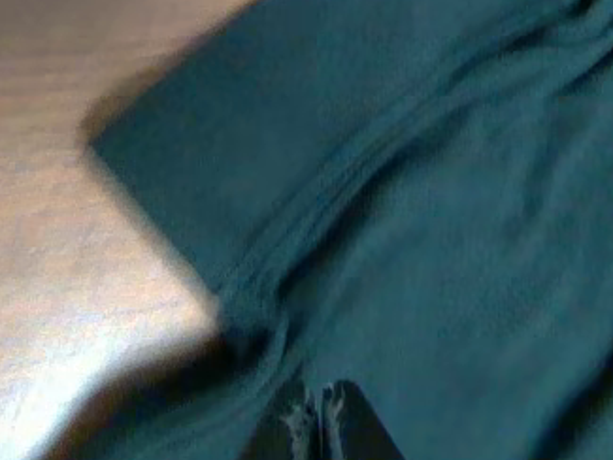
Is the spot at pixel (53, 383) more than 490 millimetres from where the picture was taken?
No
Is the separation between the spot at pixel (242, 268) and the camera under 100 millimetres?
No
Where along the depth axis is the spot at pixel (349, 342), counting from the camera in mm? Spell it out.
Two hundred eleven millimetres
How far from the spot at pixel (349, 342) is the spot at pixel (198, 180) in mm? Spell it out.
Seventy-five millimetres
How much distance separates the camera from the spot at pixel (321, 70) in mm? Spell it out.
Two hundred eleven millimetres
